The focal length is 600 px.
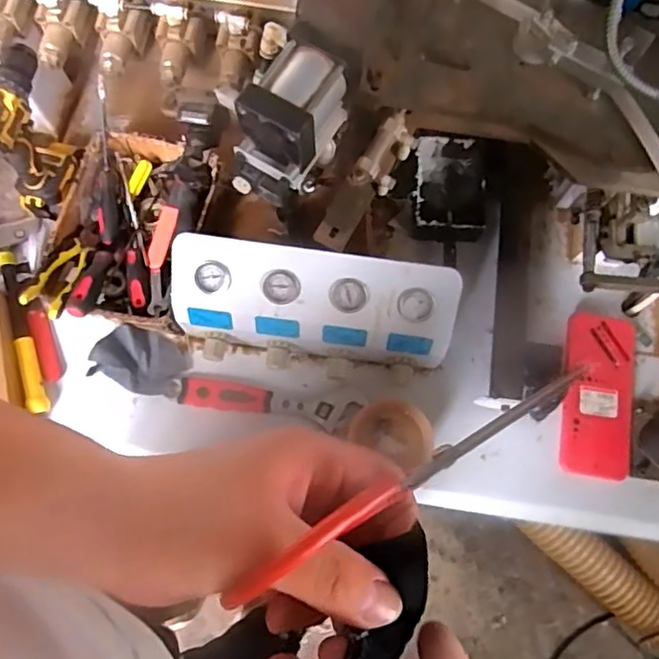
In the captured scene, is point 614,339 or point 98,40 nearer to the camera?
point 98,40

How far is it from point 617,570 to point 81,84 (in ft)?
4.506

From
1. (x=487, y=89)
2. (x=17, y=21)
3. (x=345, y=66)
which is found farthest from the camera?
(x=17, y=21)

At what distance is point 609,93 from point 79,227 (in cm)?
72.4

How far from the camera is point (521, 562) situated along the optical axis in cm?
130.3

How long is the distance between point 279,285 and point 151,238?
0.813ft

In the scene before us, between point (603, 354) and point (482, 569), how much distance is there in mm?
653

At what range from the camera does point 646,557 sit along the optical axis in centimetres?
120.2

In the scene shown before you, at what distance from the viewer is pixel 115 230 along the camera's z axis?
90.0cm

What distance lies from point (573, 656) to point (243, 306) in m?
1.070

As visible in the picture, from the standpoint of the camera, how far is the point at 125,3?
0.676 meters

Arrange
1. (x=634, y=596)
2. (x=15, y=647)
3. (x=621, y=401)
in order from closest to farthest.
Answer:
(x=15, y=647)
(x=621, y=401)
(x=634, y=596)

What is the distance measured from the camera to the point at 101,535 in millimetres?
247

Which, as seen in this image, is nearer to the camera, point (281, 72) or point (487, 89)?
point (281, 72)

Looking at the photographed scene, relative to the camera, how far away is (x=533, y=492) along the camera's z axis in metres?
0.849

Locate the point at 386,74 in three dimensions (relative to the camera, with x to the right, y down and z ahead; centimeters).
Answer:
(6.2, -27.7, 63.9)

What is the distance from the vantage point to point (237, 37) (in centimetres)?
67.9

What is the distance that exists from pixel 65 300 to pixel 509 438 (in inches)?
25.50

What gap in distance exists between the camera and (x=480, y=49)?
654 millimetres

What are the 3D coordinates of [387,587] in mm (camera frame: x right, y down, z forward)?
(24, 105, 245)

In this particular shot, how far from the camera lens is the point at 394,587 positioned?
0.247 metres

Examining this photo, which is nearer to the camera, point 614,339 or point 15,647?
point 15,647

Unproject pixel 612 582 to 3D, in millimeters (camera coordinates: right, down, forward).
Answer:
(589, 524, 1237)
